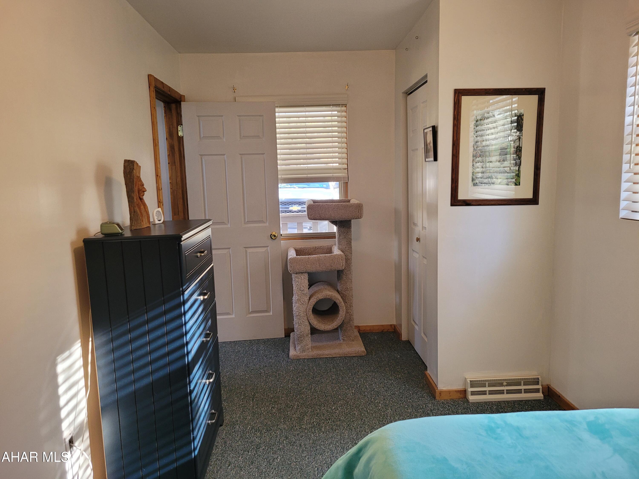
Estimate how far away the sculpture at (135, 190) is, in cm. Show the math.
Edges: (132, 160), (140, 228)
Physical span ≈ 32.6 cm
Span in pixels = √((140 − 132)² + (228 − 160)²) = 68 px
Focal length ≈ 480 px
Depth = focal length × physical span / span in pixels = 480 × 32.6 / 68 = 230.1 cm
